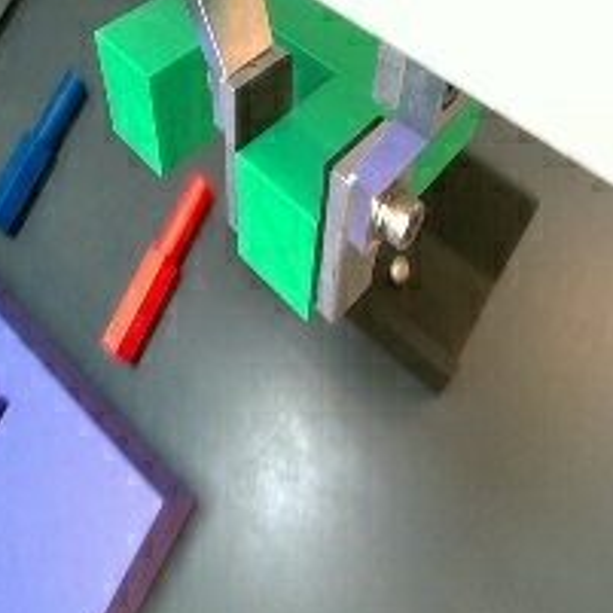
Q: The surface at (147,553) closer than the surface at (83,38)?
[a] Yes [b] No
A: a
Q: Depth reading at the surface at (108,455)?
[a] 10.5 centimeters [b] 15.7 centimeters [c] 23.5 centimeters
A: c
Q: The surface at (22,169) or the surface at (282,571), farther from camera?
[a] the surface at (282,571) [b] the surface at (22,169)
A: b
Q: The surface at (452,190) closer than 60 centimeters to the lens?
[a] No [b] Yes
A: b
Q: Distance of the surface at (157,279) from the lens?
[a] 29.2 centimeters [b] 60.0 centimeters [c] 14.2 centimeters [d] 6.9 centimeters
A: a
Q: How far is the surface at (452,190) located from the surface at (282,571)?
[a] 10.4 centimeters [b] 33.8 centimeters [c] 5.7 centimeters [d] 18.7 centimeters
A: d
